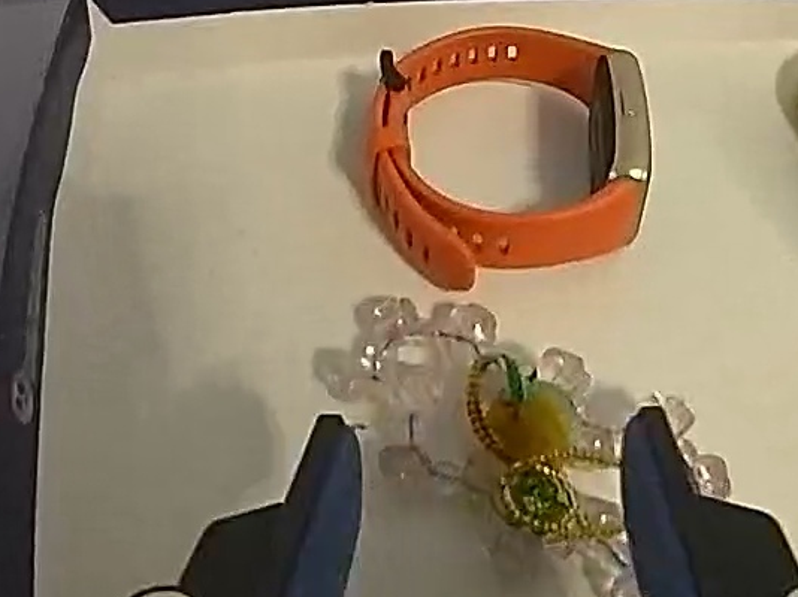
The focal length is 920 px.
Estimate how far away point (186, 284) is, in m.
0.18
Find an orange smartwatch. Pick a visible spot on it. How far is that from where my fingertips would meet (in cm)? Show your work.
Where the fingertips would meet: pixel (486, 446), depth ~ 13.1 cm
Orange smartwatch: pixel (444, 236), depth ~ 18.0 cm
Forward = object depth - fingertip depth = 18.0 - 13.1 = 4.9 cm
Right of the fingertips ~ -0.8 cm
Down from the fingertips ~ -2.9 cm
Straight-line distance = sqrt(forward**2 + right**2 + down**2) = sqrt(4.9**2 + (-0.8)**2 + (-2.9)**2) = 5.7 cm
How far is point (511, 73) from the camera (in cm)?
22.9
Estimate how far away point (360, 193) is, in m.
0.20
